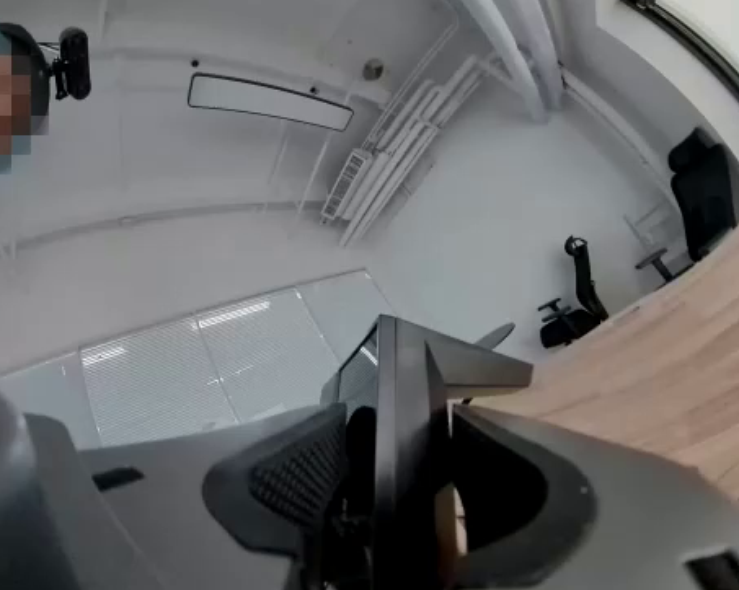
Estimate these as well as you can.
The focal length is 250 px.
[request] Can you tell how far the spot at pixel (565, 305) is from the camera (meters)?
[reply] 1.843 m
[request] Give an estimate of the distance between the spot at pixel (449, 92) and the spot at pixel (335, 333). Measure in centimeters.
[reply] 254.8 cm
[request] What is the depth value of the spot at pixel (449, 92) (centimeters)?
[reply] 172.7 cm
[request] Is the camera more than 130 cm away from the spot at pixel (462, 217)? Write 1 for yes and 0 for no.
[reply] 1
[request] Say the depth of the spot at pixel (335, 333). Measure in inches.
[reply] 99.1 in
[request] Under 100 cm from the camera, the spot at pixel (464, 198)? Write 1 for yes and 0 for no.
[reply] 0
